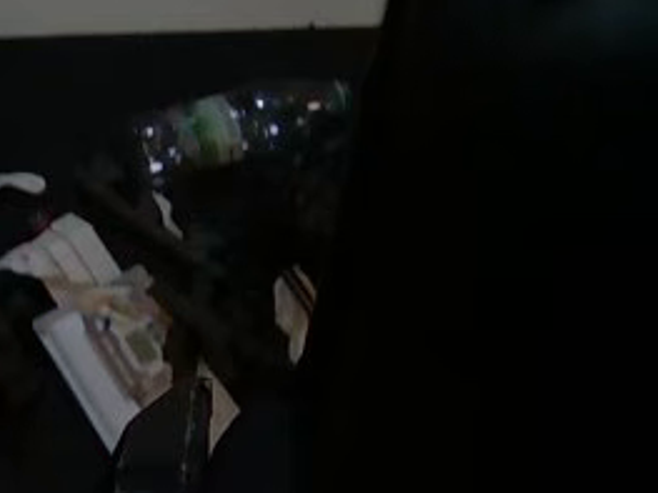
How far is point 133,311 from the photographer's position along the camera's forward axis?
0.627m

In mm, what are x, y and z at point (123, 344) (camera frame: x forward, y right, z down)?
(618, -129, 61)

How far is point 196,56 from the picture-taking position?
29.62 inches

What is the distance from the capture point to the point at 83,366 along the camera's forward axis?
61.6 centimetres

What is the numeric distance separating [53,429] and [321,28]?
36.9 cm

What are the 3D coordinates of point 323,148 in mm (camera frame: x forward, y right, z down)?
(643, -4, -62)

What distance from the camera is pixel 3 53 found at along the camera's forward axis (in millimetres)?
733

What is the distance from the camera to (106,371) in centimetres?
61.4

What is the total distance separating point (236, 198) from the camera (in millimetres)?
667

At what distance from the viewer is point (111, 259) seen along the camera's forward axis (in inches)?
25.80

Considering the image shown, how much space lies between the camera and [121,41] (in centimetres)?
75.1

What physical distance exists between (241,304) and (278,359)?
4.1 centimetres

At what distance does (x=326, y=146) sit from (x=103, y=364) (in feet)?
0.646

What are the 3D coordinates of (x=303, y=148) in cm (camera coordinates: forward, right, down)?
(65.9, -1.7, -6.3)

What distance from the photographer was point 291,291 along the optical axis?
63.1cm
